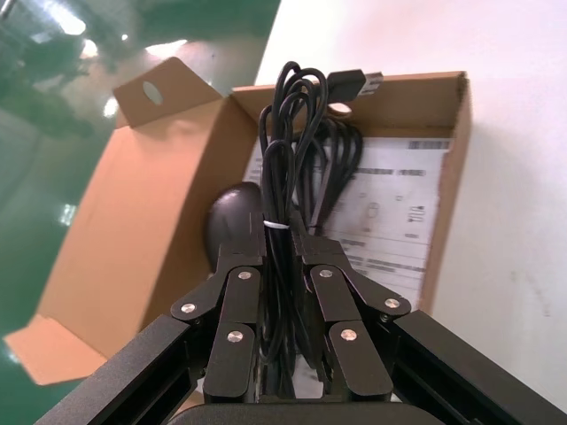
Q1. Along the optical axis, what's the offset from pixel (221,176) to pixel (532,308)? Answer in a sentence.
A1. My estimate is -9.4 cm.

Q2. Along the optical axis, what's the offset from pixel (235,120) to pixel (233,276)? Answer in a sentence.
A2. My estimate is -20.3 cm.

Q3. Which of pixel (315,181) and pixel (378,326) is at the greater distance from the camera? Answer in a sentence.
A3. Pixel (315,181) is the farther one.

